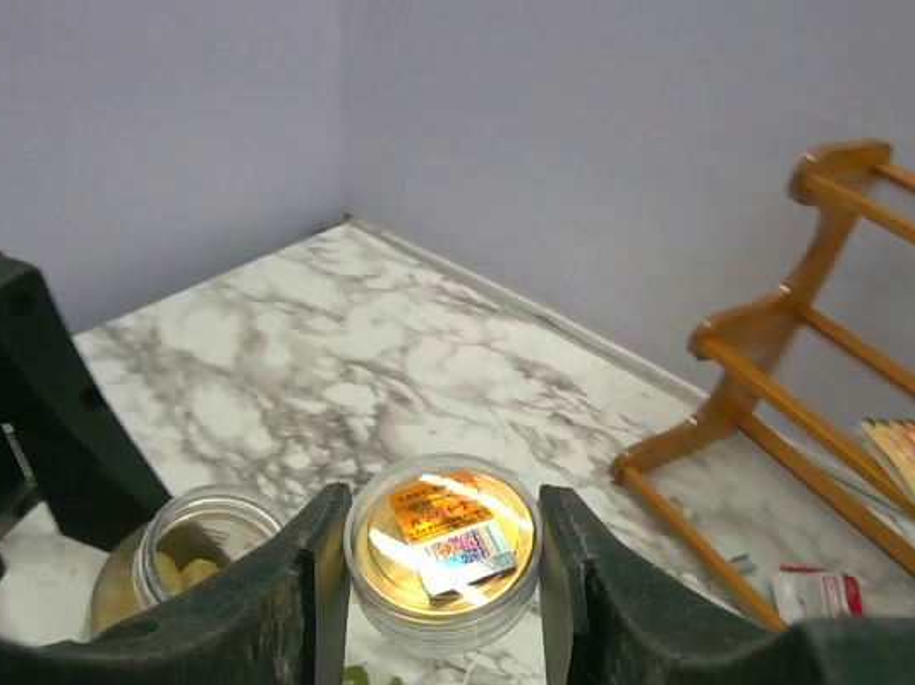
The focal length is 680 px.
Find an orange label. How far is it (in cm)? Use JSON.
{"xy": [430, 510], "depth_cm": 13.9}
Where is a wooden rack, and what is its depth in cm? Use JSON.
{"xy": [745, 339], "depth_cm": 57.2}
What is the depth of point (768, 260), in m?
0.650
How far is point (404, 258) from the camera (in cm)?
88.5
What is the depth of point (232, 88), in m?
0.746
